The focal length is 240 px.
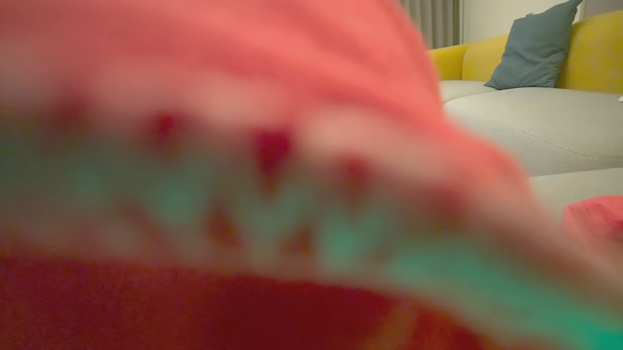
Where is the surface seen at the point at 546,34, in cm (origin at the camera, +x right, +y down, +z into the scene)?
(123.4, -73.9, 121.5)

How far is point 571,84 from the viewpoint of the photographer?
3.830 ft

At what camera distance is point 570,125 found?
67.2 cm

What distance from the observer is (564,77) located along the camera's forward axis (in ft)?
3.924

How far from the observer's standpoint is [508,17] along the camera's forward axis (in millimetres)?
2143

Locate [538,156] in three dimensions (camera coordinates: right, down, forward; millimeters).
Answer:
(656, -53, 683)

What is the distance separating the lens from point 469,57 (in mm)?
2285

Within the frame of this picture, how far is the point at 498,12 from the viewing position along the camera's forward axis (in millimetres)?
2277

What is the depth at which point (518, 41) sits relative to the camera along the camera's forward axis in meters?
1.383

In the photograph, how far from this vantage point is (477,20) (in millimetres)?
2683

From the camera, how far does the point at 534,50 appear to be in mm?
1272

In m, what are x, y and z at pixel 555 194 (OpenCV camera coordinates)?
(0.388, 0.031, 0.374)
